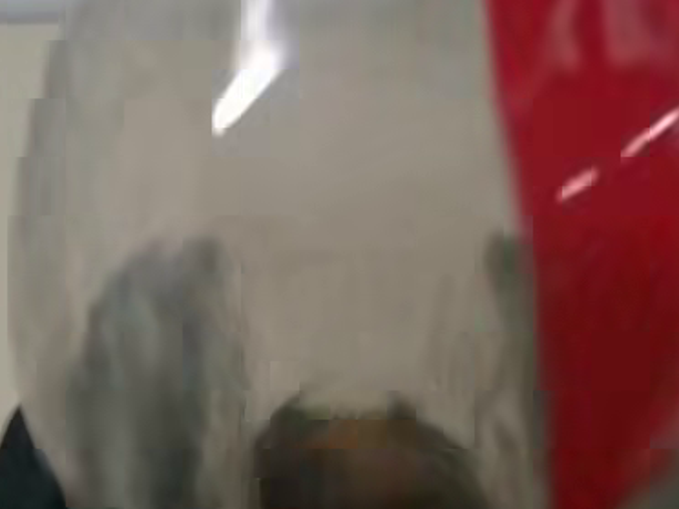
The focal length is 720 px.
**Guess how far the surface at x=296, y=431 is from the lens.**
approximately 7.4 centimeters

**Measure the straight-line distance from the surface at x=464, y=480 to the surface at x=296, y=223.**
approximately 14.2 centimeters

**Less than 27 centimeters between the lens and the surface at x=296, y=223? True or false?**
true

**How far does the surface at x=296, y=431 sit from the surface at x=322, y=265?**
approximately 12.0 centimeters

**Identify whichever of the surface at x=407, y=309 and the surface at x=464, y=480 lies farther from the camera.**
the surface at x=407, y=309

